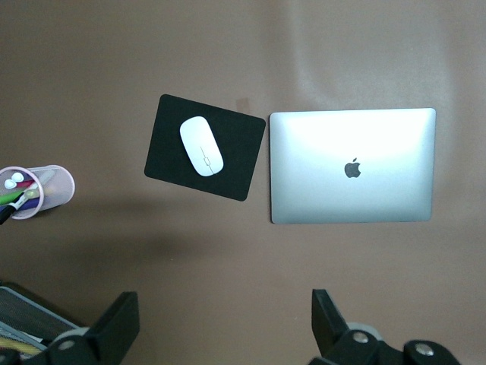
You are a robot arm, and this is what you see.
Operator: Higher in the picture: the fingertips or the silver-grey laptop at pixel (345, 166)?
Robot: the silver-grey laptop at pixel (345, 166)
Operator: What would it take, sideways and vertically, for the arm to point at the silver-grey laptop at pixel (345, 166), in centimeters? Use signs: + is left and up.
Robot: (-20, 6)
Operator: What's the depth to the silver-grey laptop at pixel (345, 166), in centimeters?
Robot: 55
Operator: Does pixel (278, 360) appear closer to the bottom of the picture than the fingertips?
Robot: yes
